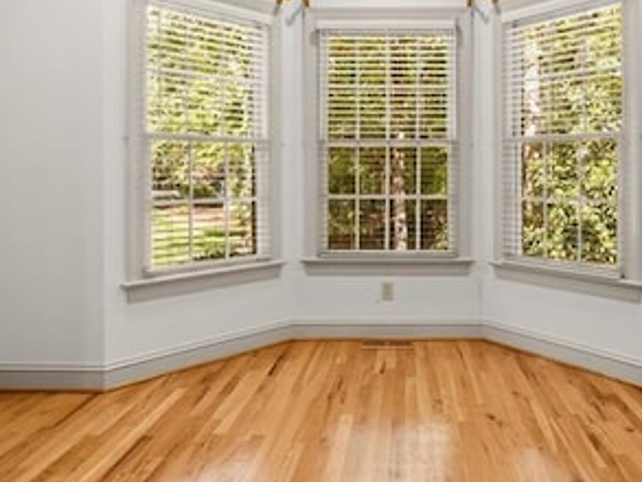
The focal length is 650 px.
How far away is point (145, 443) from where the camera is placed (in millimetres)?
2846

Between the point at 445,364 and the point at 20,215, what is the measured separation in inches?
94.5

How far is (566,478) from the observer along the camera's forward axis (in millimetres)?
2329

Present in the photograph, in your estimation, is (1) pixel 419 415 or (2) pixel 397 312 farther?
(2) pixel 397 312

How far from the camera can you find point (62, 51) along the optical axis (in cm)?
343

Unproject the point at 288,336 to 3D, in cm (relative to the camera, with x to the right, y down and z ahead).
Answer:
(-19, 60, 435)

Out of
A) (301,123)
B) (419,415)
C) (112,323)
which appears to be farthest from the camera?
(301,123)

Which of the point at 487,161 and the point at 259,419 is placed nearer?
the point at 259,419

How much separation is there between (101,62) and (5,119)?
1.85 feet

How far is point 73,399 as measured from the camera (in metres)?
3.44

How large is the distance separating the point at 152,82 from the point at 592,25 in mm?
2488

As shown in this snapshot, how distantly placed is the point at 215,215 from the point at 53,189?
890mm

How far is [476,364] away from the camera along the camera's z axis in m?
3.73

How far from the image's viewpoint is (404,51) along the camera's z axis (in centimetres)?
414

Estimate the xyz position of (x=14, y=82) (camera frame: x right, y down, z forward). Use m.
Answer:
(-1.54, -0.83, 3.46)

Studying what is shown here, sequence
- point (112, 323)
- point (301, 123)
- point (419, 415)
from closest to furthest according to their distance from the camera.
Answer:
point (419, 415) → point (112, 323) → point (301, 123)

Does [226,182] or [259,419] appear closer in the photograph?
[259,419]

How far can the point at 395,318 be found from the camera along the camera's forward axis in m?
4.30

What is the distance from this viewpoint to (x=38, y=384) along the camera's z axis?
3583mm

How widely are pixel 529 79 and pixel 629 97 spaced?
27.8 inches

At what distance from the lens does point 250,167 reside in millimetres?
4120

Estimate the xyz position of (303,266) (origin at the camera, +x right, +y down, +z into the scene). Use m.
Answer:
(-0.09, 0.15, 4.35)

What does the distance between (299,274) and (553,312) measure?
1634 mm
